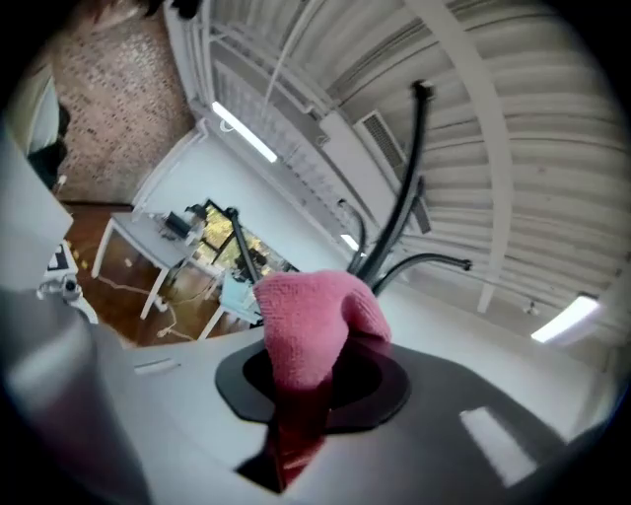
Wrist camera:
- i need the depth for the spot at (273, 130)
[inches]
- About 84.0 in.
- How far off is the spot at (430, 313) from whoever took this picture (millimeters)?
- Around 2360 mm.
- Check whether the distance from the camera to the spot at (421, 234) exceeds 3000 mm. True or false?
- false
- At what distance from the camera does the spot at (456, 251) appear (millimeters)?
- Its depth is about 1672 mm.
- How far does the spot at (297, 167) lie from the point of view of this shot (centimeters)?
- That's 278.2 cm.
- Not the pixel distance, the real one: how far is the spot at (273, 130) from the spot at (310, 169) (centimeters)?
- roughly 94.5 cm
